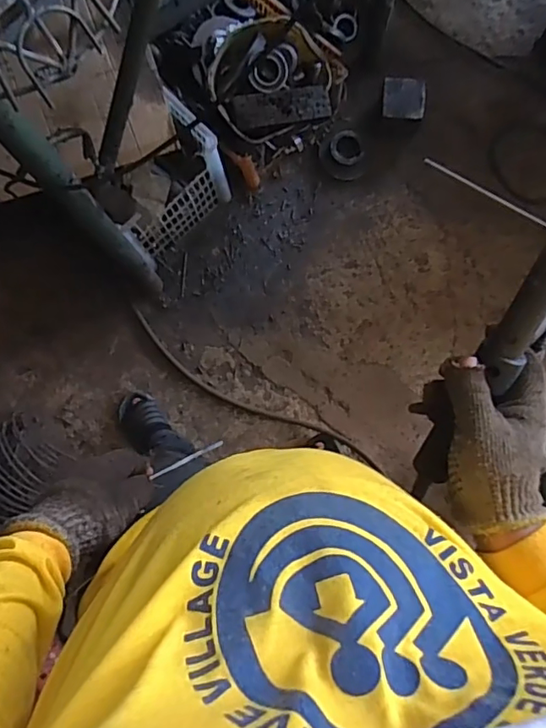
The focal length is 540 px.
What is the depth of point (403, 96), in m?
1.27
